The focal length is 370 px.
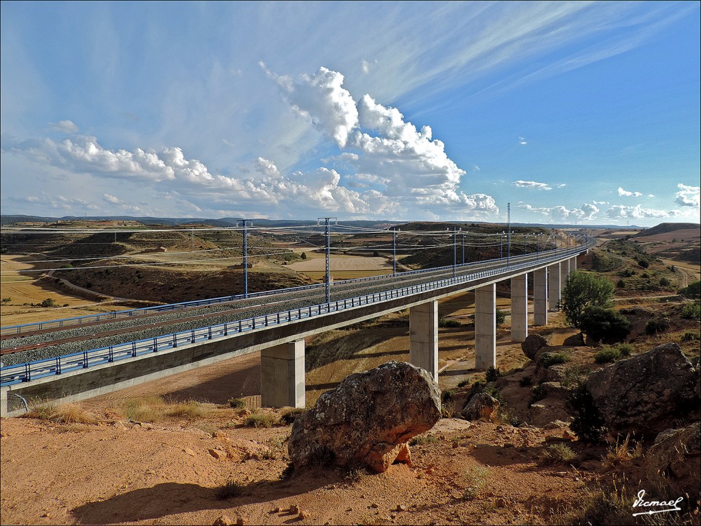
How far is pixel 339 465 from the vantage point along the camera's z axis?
31.2 feet

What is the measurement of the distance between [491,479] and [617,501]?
302 cm

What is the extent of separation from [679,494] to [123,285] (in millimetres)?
90849

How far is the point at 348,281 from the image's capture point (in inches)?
1620

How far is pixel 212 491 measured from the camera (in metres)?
8.51

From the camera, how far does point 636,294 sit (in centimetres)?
7338

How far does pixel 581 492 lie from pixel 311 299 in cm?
2288

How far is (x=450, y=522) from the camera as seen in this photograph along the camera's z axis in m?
7.40

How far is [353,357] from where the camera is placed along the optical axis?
44438mm

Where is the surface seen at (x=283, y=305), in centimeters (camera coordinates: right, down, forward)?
(-477, 303, 2625)

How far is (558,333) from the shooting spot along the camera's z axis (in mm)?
53312

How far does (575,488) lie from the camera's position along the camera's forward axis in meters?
8.72

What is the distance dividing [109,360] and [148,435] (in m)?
4.31

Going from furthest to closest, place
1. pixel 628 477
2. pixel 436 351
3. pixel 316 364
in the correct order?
pixel 316 364
pixel 436 351
pixel 628 477

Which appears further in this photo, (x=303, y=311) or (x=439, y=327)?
(x=439, y=327)

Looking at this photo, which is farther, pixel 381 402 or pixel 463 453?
pixel 463 453

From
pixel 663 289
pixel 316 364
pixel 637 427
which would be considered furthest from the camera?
pixel 663 289

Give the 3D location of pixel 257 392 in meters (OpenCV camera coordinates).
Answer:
(-8.84, 12.20, 35.06)

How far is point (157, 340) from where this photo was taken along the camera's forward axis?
15.7 metres

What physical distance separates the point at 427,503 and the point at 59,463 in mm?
8225

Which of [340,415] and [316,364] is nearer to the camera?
[340,415]

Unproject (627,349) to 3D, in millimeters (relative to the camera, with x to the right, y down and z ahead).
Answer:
(20418, 6385, 27344)

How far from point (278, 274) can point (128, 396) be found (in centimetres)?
4760
